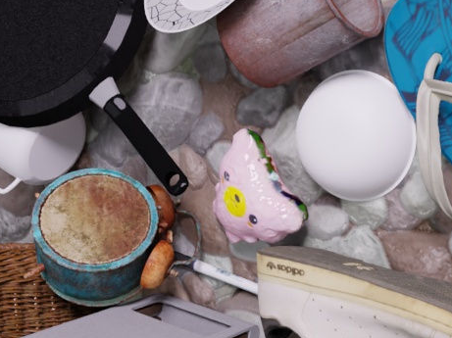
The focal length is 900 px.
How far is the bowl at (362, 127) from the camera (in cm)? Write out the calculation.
Opposite edges: (355, 69), (355, 201)
True span ≈ 10.8 cm
Span in pixels = 201 − 69 = 132 px
Distance from the camera = focal length × true span / span in pixels = 900 × 10.8 / 132 = 73.6 cm
